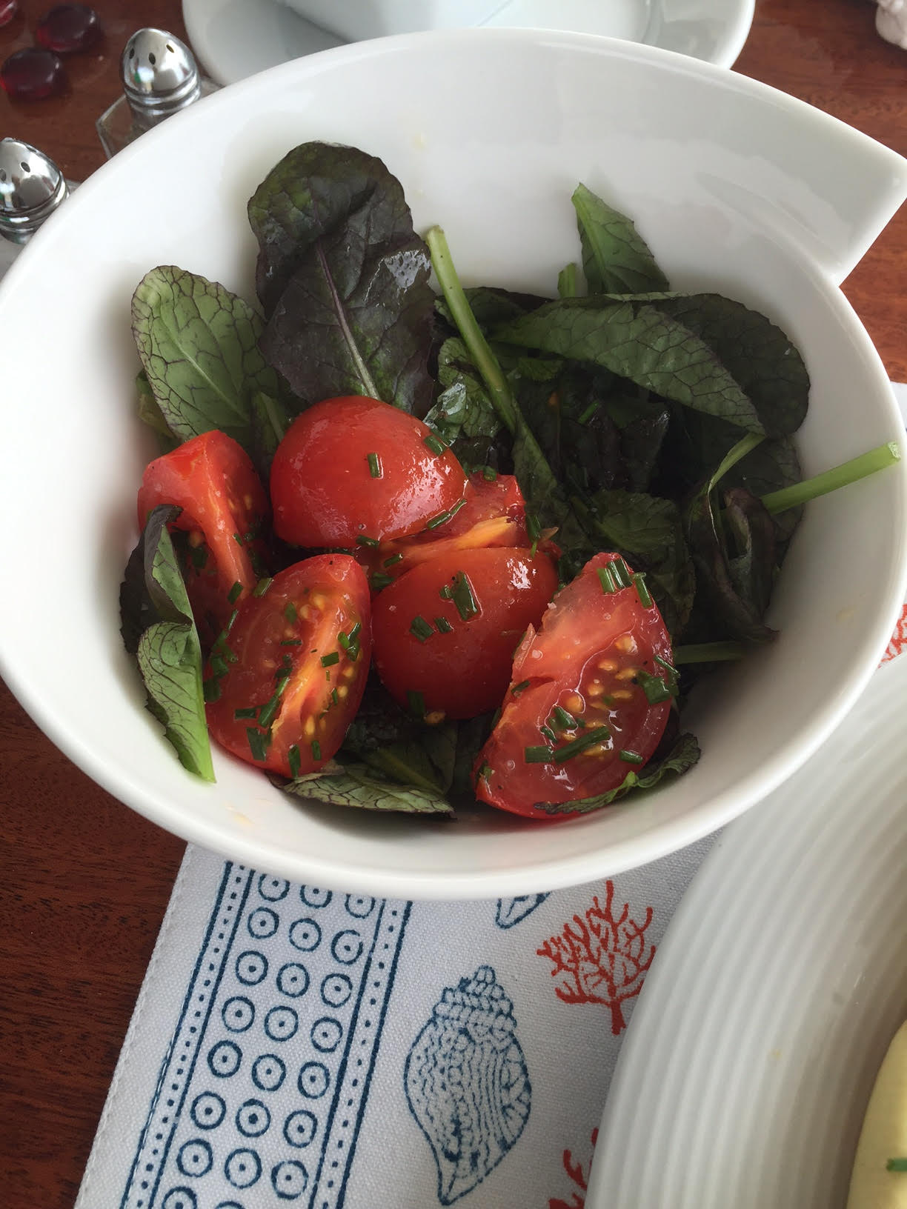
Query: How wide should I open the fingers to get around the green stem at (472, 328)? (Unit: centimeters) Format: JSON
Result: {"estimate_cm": 0.4}
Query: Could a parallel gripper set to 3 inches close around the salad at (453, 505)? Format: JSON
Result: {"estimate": false}
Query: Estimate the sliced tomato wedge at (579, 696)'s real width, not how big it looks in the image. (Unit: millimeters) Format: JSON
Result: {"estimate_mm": 28}
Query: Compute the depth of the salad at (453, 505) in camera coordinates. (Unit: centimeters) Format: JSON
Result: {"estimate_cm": 26.1}
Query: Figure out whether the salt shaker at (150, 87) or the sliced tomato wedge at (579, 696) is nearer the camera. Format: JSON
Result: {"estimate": "sliced tomato wedge"}
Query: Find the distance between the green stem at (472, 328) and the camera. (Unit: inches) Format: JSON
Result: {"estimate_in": 11.2}
